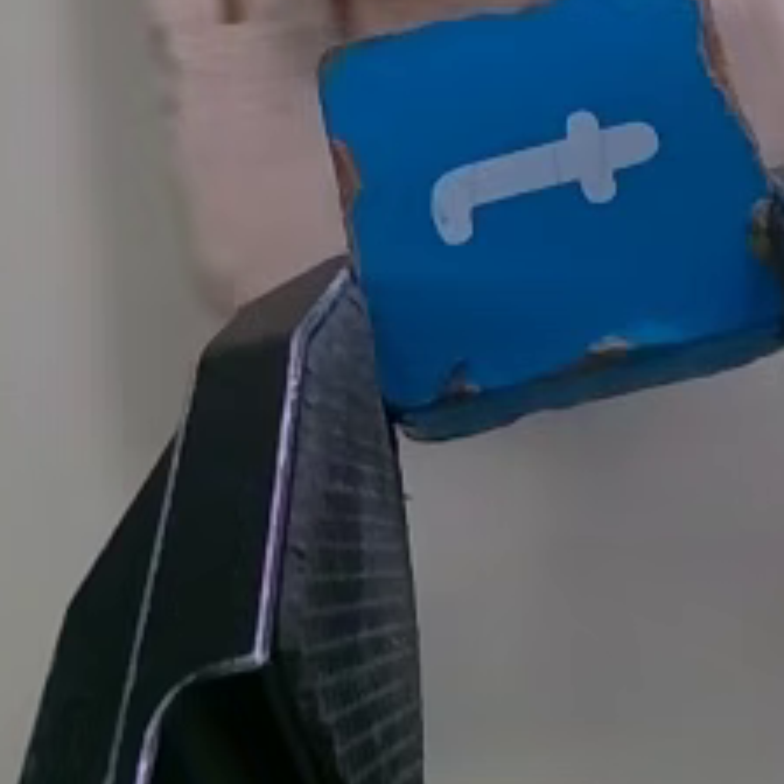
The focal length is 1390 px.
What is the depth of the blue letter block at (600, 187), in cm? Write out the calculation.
Physical size ≈ 3.0 cm
Endpoints: (354, 251), (754, 148)
Size in pixels = sqrt((754 - 354)^2 + (251 - 148)^2) = 413 px
Distance = focal length * physical size / size in pixels = 1390 * 3.0 / 413 = 10.1 cm
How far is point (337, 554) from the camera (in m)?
0.074
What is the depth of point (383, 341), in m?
0.098
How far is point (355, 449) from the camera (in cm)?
8.6
